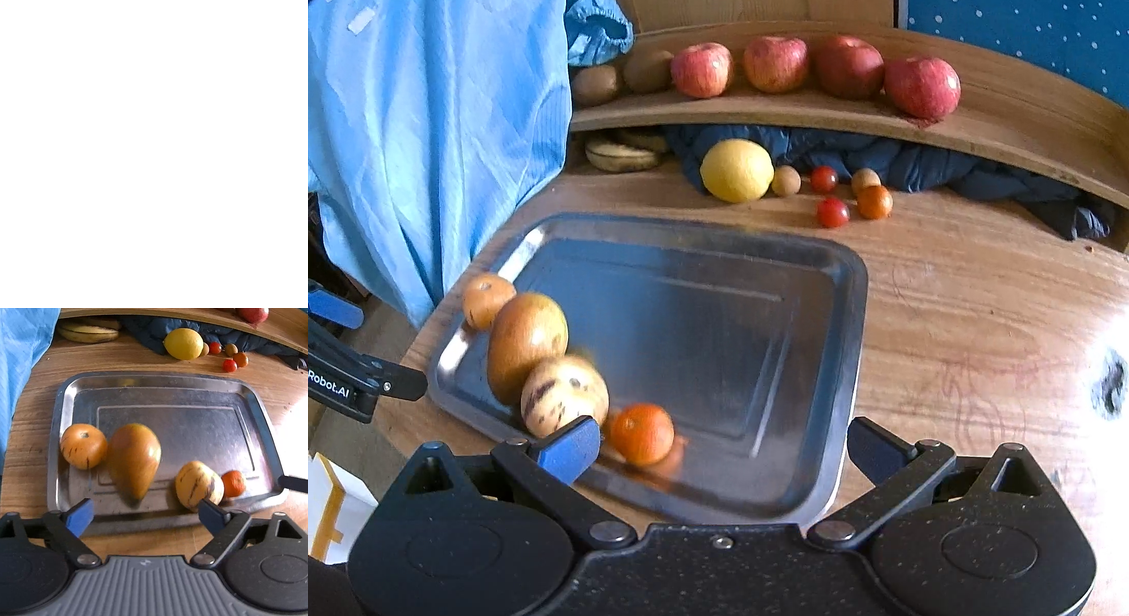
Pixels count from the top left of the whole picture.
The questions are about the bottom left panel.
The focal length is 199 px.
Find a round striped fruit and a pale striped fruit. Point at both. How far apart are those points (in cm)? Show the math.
Round striped fruit: at (83, 445), depth ~ 18.0 cm
Pale striped fruit: at (197, 482), depth ~ 17.5 cm
Difference across the image ~ 11.1 cm
Depth difference = 18.0 - 17.5 = 0.5 cm
Straight-line distance = sqrt(difference across the image**2 + depth difference**2) = sqrt(11.1**2 + 0.5**2) = 11.1 cm
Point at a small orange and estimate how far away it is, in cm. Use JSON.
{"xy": [233, 483], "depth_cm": 20.0}
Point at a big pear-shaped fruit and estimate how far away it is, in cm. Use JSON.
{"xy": [134, 460], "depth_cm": 17.4}
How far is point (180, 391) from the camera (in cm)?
27.3
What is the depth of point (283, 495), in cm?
21.2
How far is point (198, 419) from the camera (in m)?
0.258
